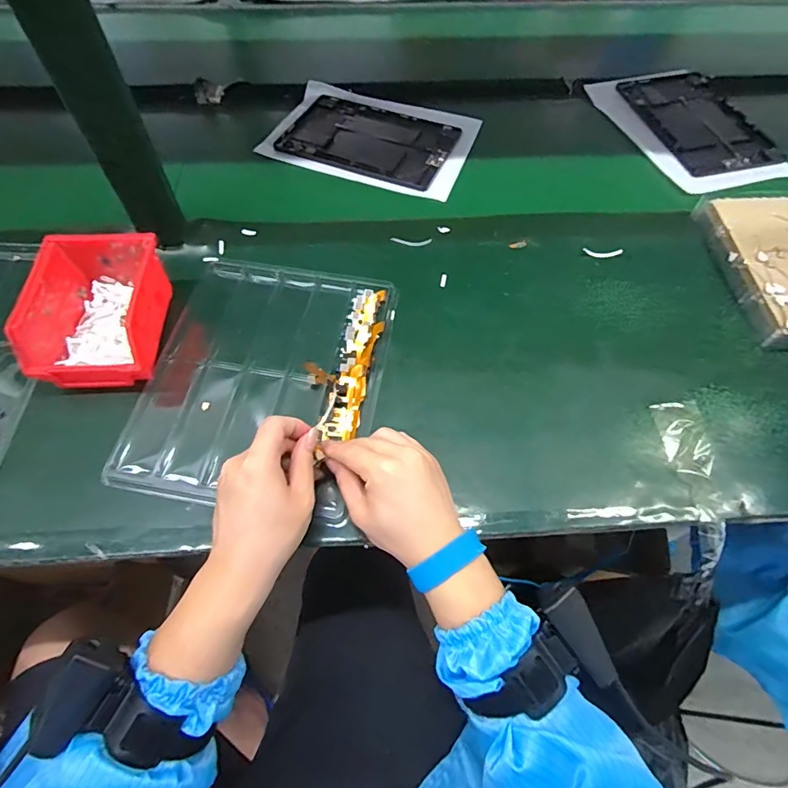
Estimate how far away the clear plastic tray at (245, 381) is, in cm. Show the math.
Edge pixels: (262, 265), (211, 504)
True size ≈ 24.4 cm
Size in pixels = √((262 − 211)² + (504 − 265)²) = 244 px
Focal length ≈ 460 px
Depth = focal length × true size / size in pixels = 460 × 24.4 / 244 = 46.0 cm
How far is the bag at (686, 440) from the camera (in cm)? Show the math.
Edge pixels: (674, 402), (700, 477)
True size ≈ 7.5 cm
Size in pixels = √((700 − 674)² + (477 − 402)²) = 79 px
Depth = focal length × true size / size in pixels = 460 × 7.5 / 79 = 43.7 cm
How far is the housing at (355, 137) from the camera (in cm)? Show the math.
Edge pixels: (297, 119), (444, 161)
True size ≈ 22.2 cm
Size in pixels = √((444 − 297)² + (161 − 119)²) = 153 px
Depth = focal length × true size / size in pixels = 460 × 22.2 / 153 = 66.7 cm
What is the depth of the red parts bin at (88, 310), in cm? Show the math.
Edge pixels: (9, 313), (167, 313)
True size ≈ 15.5 cm
Size in pixels = 167 − 9 = 158 px
Depth = focal length × true size / size in pixels = 460 × 15.5 / 158 = 45.1 cm
